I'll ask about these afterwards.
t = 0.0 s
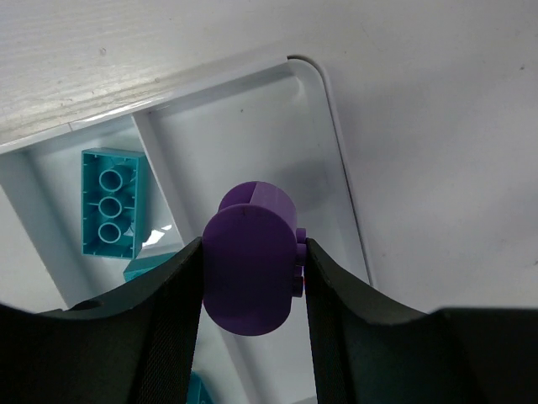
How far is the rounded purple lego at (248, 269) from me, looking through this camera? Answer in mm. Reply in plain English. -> The rounded purple lego at (248, 269) sits about 125 millimetres away.
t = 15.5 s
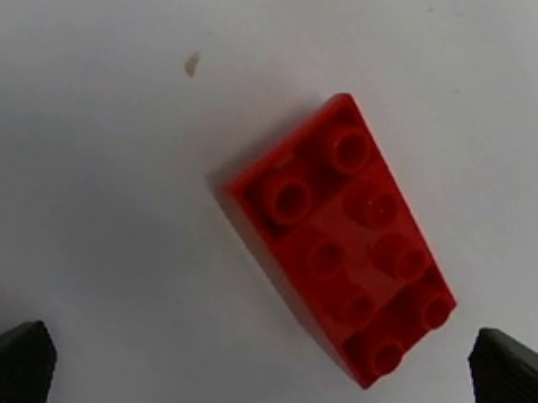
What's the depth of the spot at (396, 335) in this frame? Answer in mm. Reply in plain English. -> Looks like 170 millimetres.
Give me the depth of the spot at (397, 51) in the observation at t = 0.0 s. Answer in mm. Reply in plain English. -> 209 millimetres or so.
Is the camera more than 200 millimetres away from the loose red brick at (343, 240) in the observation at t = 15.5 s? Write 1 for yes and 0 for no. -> 0
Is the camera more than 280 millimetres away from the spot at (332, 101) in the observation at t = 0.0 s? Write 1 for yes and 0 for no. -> 0
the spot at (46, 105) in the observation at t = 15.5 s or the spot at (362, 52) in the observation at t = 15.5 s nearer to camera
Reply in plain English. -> It's the spot at (46, 105) in the observation at t = 15.5 s.
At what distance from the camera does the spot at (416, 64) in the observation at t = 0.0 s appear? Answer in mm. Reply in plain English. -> Approximately 213 millimetres.
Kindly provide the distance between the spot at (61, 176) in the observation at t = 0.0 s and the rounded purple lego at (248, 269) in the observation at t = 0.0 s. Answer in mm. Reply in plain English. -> Best guess: 151 millimetres.
